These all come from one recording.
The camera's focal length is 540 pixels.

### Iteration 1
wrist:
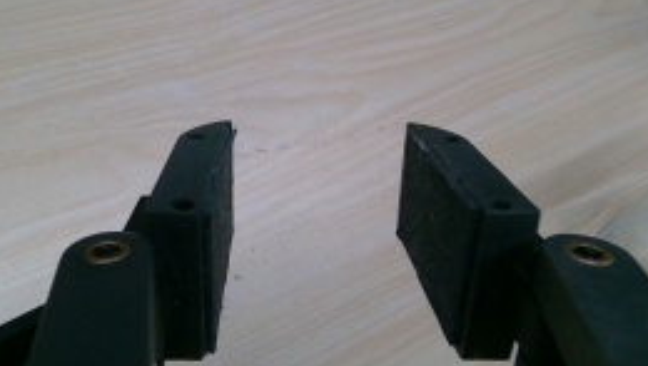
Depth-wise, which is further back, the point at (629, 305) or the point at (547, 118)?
the point at (547, 118)

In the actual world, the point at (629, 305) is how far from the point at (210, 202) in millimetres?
approx. 58 mm

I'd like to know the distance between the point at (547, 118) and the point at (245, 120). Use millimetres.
approx. 165 mm


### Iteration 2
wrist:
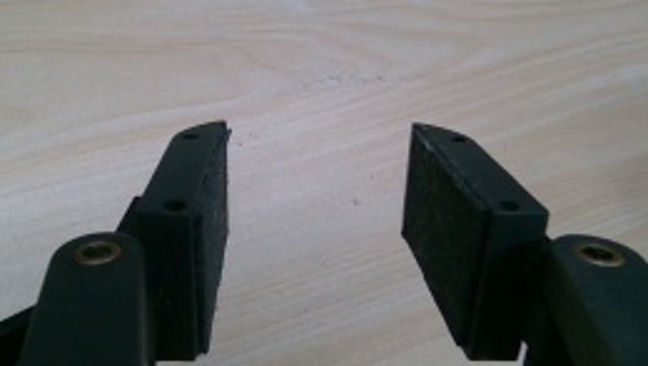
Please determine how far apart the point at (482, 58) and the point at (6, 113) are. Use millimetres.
approx. 200 mm

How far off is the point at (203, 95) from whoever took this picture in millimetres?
approx. 196 mm

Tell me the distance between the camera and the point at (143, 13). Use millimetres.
approx. 206 mm

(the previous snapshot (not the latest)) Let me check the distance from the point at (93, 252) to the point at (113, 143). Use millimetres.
approx. 167 mm

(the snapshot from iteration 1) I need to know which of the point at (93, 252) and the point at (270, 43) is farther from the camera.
the point at (270, 43)

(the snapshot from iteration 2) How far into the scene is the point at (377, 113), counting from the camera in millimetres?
approx. 218 mm

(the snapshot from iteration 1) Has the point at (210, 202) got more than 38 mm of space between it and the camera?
yes

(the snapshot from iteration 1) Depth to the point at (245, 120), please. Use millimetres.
approx. 249 mm

